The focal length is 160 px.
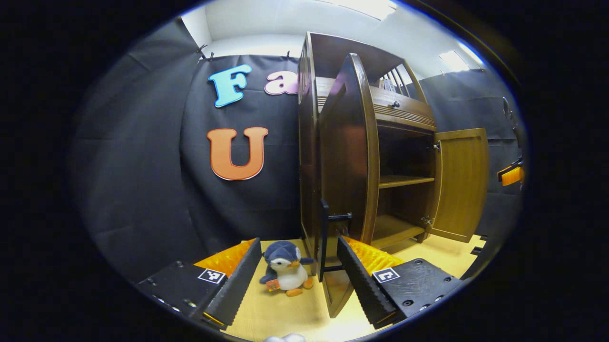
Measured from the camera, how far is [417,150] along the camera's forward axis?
545mm

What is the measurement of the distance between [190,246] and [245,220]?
1.101ft

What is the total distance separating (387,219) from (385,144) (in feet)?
1.517

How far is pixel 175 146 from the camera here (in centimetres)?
47.7

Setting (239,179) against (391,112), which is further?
(239,179)

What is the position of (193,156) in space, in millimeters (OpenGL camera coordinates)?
(-515, 87, -585)

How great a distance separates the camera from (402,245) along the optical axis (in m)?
0.518

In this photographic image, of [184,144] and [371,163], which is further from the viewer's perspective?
[184,144]

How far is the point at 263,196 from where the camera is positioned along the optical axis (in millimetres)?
715

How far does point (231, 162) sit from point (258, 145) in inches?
6.21

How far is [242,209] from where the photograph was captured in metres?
0.691

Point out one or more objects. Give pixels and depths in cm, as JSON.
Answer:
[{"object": "toy penguin", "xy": [285, 267], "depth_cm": 28.9}]

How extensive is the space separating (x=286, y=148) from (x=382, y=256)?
2.257 ft

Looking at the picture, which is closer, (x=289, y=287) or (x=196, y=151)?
(x=289, y=287)

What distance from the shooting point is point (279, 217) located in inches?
29.25

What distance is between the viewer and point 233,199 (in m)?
0.674

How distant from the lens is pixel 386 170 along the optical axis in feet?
2.440

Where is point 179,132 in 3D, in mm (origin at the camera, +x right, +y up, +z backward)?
(-553, 206, -492)
